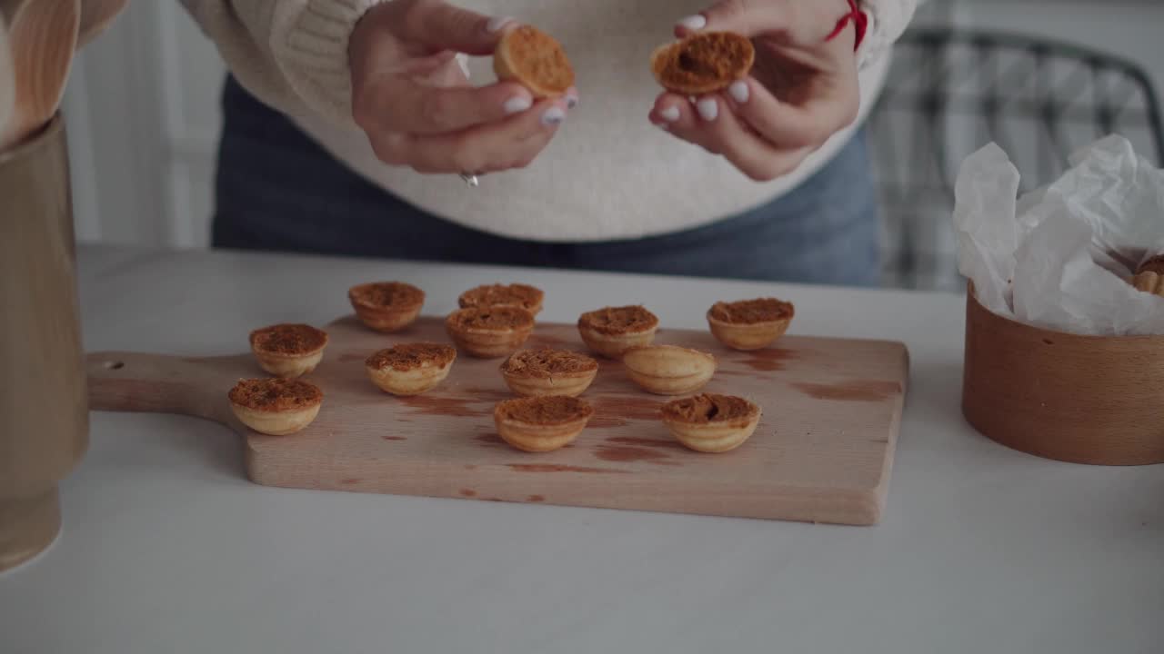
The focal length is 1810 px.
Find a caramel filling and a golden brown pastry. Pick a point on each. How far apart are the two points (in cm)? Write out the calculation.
Caramel filling: pixel (545, 410), depth ≈ 73.8 cm
Golden brown pastry: pixel (702, 62), depth ≈ 78.6 cm
Gap in the image plane ≈ 16.3 cm
Depth gap = 78.6 - 73.8 = 4.8 cm
Distance = sqrt(gap in the image plane^2 + depth gap^2) = sqrt(16.3^2 + 4.8^2) = 17.0 cm
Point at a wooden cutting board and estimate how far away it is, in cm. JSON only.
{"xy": [599, 468], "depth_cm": 72.0}
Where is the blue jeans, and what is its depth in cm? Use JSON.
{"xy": [389, 226], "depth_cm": 104.4}
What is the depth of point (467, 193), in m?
0.984
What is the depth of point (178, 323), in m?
0.911
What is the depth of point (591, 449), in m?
0.737
